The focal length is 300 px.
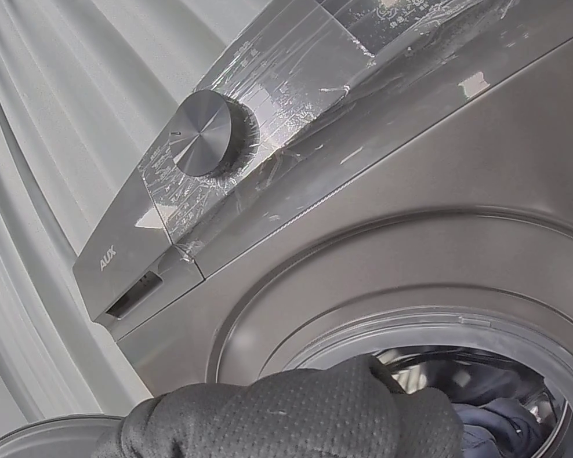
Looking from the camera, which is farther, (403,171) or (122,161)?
(122,161)

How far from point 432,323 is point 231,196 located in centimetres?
16.1

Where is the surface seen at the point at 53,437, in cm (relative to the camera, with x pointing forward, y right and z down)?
(19.6, -23.2, 20.9)

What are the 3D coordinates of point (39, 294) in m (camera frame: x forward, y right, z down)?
(1.032, -1.091, 0.250)

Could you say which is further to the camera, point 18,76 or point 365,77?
point 18,76

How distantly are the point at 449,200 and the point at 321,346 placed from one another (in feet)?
0.452

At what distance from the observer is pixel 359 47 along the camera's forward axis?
0.537 feet

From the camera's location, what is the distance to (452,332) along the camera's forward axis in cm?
18.7

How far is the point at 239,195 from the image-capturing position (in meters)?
0.212

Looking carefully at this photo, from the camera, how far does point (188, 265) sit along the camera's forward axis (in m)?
0.248

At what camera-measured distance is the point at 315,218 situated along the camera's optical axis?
202mm

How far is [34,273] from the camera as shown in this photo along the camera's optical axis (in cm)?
105.2

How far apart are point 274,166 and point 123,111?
2.720 ft

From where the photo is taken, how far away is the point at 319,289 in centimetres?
22.4

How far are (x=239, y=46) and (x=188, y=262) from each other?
6.74 inches

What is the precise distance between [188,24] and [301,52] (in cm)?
74.7

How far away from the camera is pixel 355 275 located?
0.695 feet

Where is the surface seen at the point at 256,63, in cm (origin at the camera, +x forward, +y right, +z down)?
(19.3, -1.5, -10.9)

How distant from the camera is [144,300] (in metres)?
0.286

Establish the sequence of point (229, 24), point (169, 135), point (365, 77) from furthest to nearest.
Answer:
point (229, 24) → point (169, 135) → point (365, 77)

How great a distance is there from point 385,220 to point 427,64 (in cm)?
9.1

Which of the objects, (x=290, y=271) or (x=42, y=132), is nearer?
(x=290, y=271)

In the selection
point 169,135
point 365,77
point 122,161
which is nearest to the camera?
point 365,77
